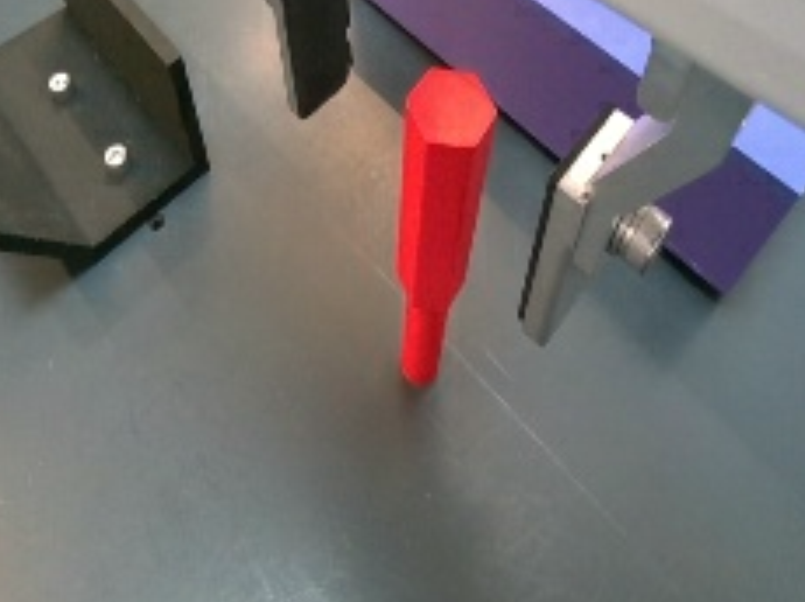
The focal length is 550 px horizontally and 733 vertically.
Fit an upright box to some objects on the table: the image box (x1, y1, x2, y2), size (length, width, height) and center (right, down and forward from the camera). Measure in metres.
red hexagonal peg: [399, 70, 497, 385]; [0.021, 0.019, 0.099]; [0.009, -0.008, 0.173] m

